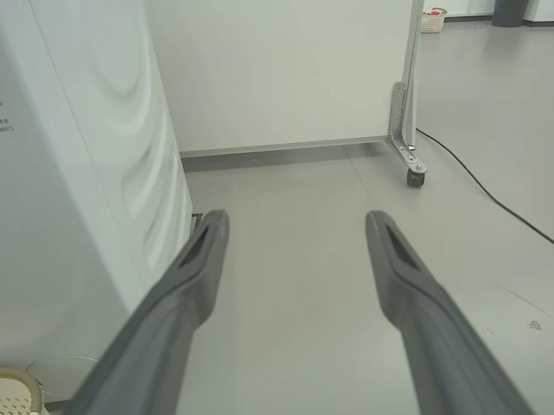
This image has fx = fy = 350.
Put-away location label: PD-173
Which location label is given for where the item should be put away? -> The item should be put away at location PD-173.
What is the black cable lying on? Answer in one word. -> Floor
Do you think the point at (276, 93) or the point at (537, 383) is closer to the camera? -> The point at (537, 383).
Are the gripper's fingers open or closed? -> Open, with a gap between them
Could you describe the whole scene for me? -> The view looks down at a smooth grey floor, with two grey gripper fingers reaching in from the bottom. A white panel on a metal frame with a caster stands ahead, and a white appliance-like cabinet with a wavy side is on the left. A black cable runs across the floor on the right, with a small basket and a dark bin in the background.
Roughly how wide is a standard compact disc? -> A standard compact disc is about 12 centimetres across.
